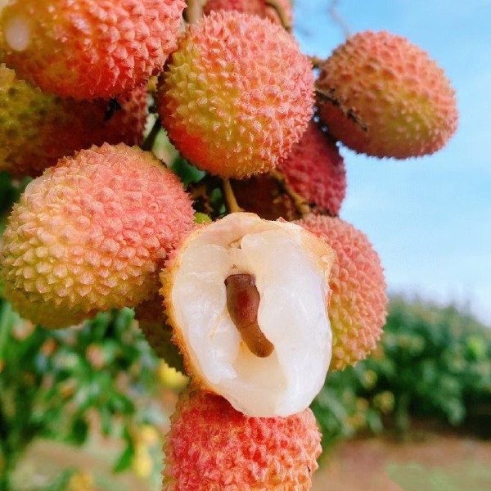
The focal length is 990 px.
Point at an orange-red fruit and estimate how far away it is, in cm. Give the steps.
Position in the image: (236, 95)
Endpoints: (224, 177), (247, 15)
Span in the image = sqrt((247 - 224)^2 + (177 - 15)^2) = 164 px
Real span ≈ 3.4 cm
Depth = focal length * real span / span in the image = 990 * 3.4 / 164 = 20.5 cm
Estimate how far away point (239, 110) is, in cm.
20.2
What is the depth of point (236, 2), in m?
0.247
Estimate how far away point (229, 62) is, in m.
0.203
